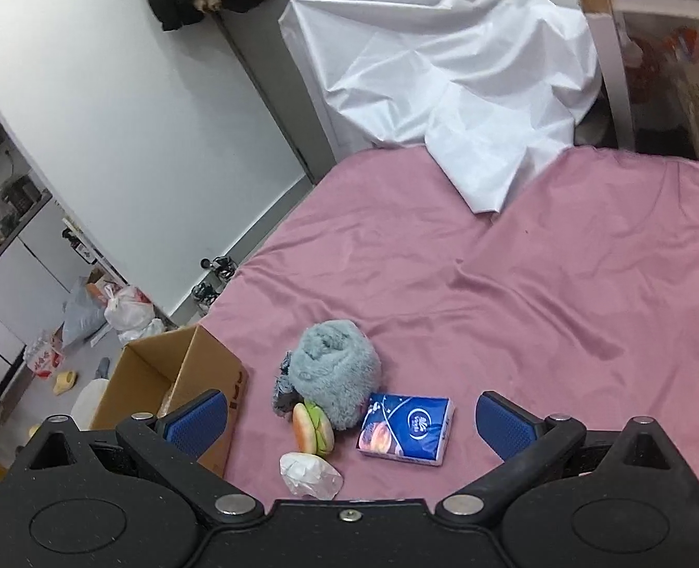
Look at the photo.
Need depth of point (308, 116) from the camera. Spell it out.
One hundred forty-eight centimetres

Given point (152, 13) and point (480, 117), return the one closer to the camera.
Point (480, 117)

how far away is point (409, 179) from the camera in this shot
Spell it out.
Fifty-six centimetres

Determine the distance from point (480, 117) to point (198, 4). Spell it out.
One hundred eleven centimetres

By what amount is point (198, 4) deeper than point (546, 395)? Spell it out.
Seventy-six centimetres

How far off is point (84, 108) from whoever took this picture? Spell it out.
One hundred two centimetres

